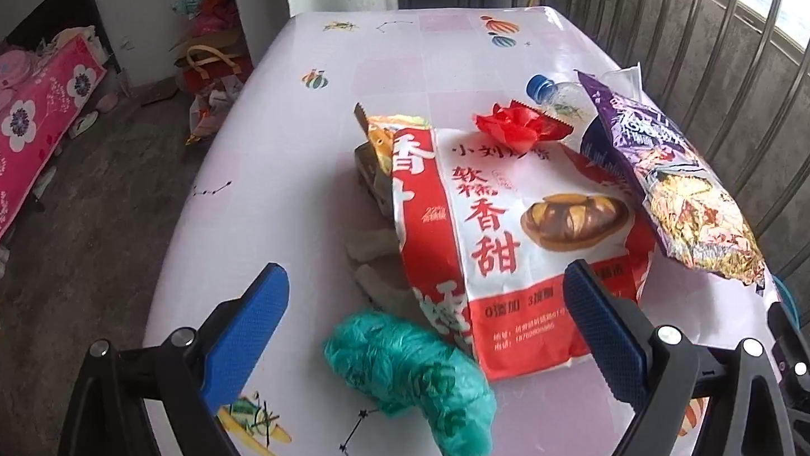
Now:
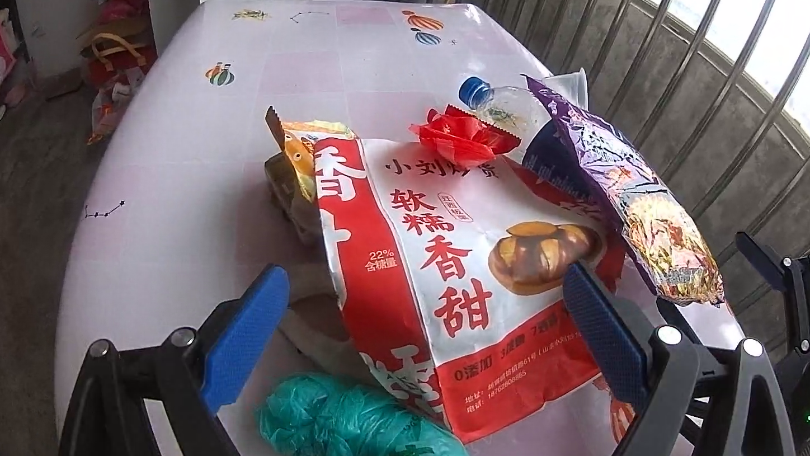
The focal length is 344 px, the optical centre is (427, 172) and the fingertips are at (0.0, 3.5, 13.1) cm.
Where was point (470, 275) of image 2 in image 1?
[503, 228]
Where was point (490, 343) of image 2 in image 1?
[518, 287]
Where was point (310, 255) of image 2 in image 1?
[387, 222]
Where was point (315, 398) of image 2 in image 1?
[373, 327]
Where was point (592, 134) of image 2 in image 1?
[632, 119]
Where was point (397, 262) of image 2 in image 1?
[447, 216]
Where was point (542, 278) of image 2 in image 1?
[567, 237]
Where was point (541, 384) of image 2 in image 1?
[567, 339]
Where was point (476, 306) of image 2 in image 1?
[506, 253]
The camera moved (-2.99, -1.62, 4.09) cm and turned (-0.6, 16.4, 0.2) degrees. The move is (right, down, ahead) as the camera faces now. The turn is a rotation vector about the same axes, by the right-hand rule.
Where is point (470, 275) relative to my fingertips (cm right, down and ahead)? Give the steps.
In image 1: (503, 228)
Lens distortion: small
Corrected for the turn = (503, 228) rotated by (0.6, -16.4, -0.2) degrees = (403, 223)
Shift in x = 403 − 470 = -67 px
Pixels from centre = 403 − 427 = -24 px
Depth = (focal length × move right − pixels from centre × move ahead) / shift = (344 × (-2.99) − (-24) × 4.09) / (-67) = (-1028.56 − (-98.16)) / (-67) = -930.4 / (-67) = 13.9 cm
Right of the camera ≈ 1.8 cm
Down from the camera ≈ 4.3 cm
From the fingertips = (right, down, depth) − fingertips = (1.8, 4.3, 13.9) − (0.0, 3.5, 13.1) = (1.8, 0.8, 0.8) cm
Between the fingers? maybe
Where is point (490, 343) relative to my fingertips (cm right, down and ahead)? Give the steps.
In image 1: (518, 287)
Lens distortion: noticeable, but triangulation still works here
Corrected for the turn = (518, 287) rotated by (0.6, -16.4, -0.2) degrees = (418, 279)
Shift in x = 418 − 490 = -72 px
Pixels from centre = 418 − 427 = -9 px
Depth = (focal length × move right − pixels from centre × move ahead) / shift = (344 × (-2.99) − (-9) × 4.09) / (-72) = (-1028.56 − (-36.81)) / (-72) = -991.75 / (-72) = 13.8 cm
Right of the camera ≈ 2.8 cm
Down from the camera ≈ 7.6 cm
From the fingertips = (right, down, depth) − fingertips = (2.8, 7.6, 13.8) − (0.0, 3.5, 13.1) = (2.8, 4.1, 0.7) cm
Between the fingers? no
